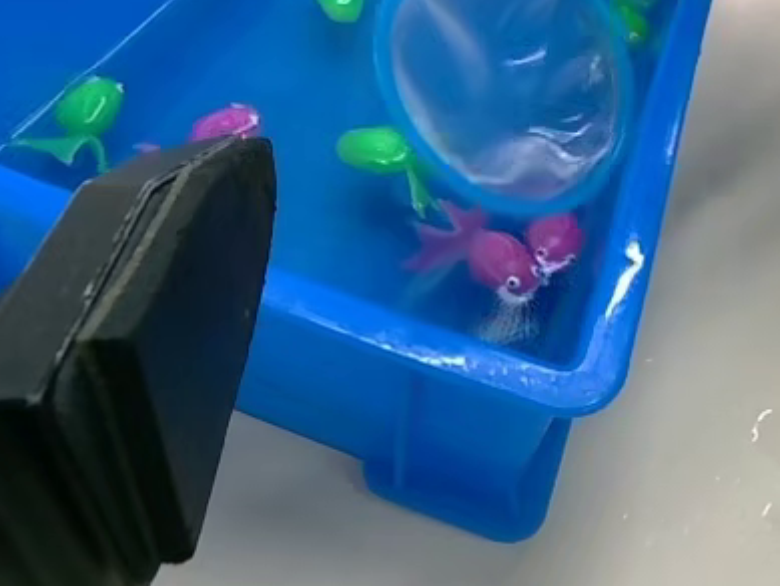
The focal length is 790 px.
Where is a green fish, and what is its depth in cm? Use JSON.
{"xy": [375, 147], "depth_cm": 21.0}
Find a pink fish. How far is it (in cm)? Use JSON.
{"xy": [554, 237], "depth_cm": 21.0}
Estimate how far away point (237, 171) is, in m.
0.082
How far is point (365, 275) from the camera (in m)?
0.215
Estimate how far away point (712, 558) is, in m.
0.193
